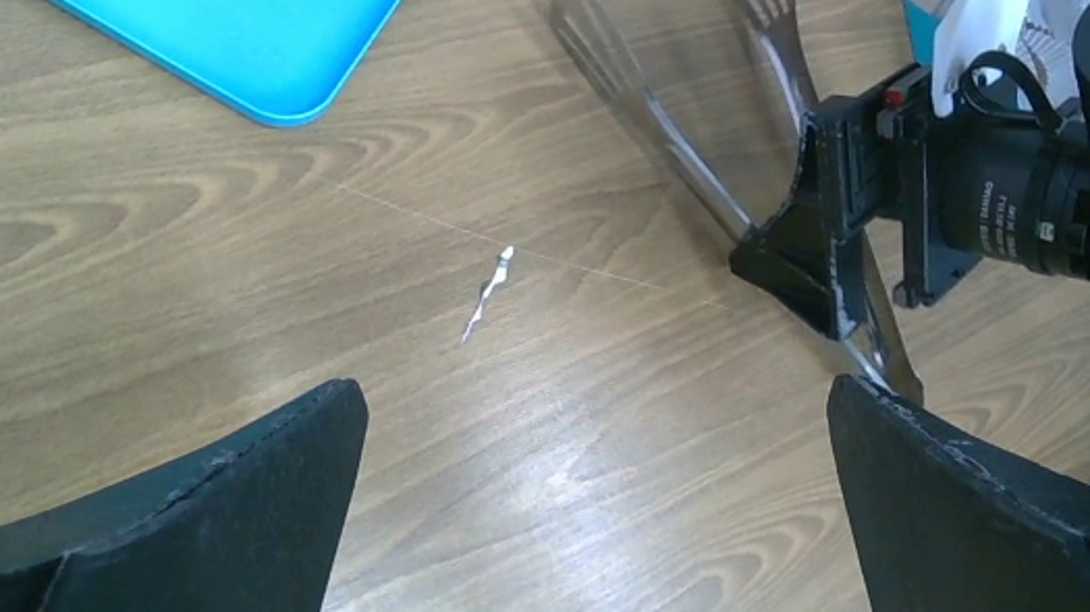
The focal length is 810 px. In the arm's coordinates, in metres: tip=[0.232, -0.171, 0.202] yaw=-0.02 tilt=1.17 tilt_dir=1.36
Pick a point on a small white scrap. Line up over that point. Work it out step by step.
Small white scrap: pixel (505, 258)
Going straight down, the gripper lands at: (396, 454)
Error right in the image ≈ 0.042 m
Error up in the image ≈ 0.086 m
Image right, in the arm's axes = (cos(yaw), sin(yaw)) = (cos(-0.02), sin(-0.02)) = (1.000, -0.020)
Image up, in the arm's axes = (-sin(yaw), cos(yaw)) = (0.020, 1.000)
Move = error right * image right + error up * image up = 0.042 * (1.000, -0.020) + 0.086 * (0.020, 1.000) = (0.044, 0.085) m
New position = tip + move = (0.232, -0.171) + (0.044, 0.085) = (0.276, -0.086) m
Length of the move = sqrt(0.044^2 + 0.085^2) = 0.096 m
Lined up already (within 0.02 m)? 0.096 >= 0.02, so no
